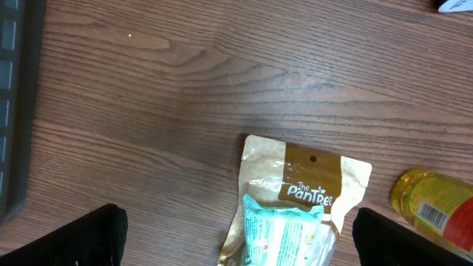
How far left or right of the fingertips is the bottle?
right: 19.0 centimetres
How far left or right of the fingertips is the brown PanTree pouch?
right: 5.9 centimetres
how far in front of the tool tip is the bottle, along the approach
11.1 centimetres
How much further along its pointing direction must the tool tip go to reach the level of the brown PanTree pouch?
12.9 centimetres
